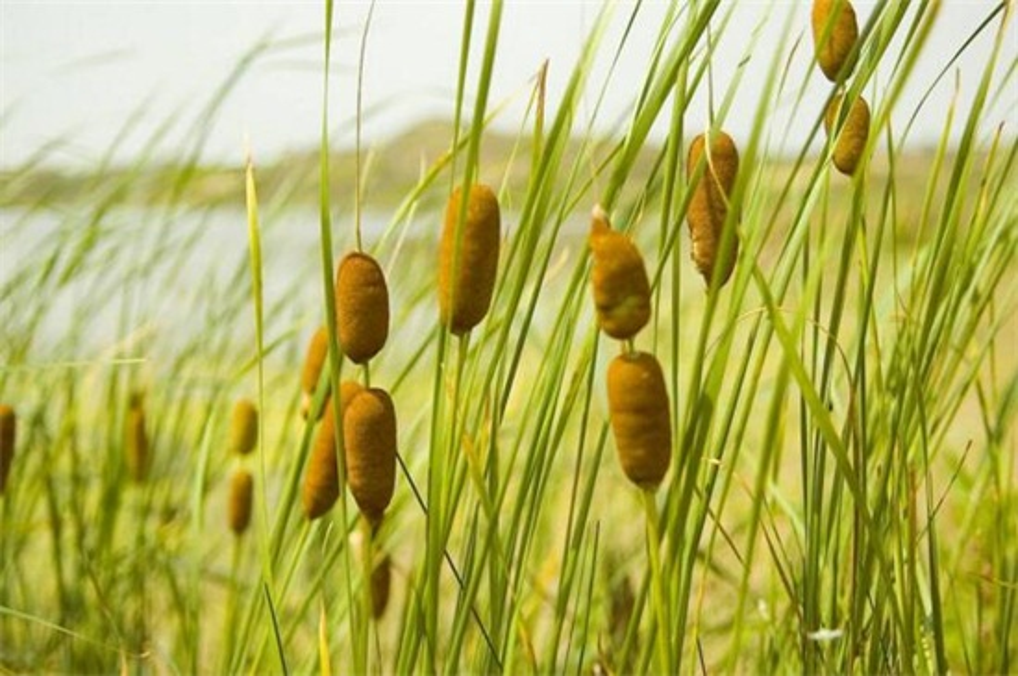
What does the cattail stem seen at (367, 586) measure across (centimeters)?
Measured across, the cattail stem seen at (367, 586) comes to 0.4 cm.
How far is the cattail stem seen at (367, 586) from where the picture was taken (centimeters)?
The camera is separated from the cattail stem seen at (367, 586) by 111.6 cm.
